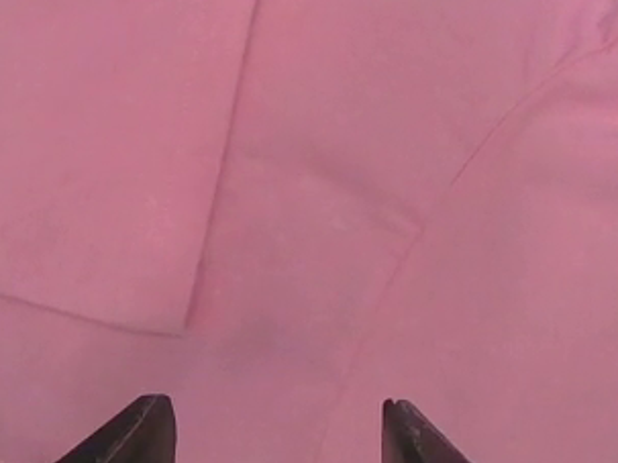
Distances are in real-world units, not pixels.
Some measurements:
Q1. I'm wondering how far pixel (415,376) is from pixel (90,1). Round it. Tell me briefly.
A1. I'd say 16 centimeters.

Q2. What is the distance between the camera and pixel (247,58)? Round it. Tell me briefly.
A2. 26 centimeters from the camera.

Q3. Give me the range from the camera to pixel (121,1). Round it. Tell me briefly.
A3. About 25 centimeters from the camera.

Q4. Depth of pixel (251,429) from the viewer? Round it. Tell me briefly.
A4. About 26 centimeters from the camera.

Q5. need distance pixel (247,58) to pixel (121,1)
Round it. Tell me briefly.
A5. ~4 centimeters

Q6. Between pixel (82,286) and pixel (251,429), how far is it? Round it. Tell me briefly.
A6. Around 7 centimeters, point to point.

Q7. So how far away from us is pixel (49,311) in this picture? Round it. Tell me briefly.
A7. About 25 centimeters.

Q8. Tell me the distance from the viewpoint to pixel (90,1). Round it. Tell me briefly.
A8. I'd say 25 centimeters.

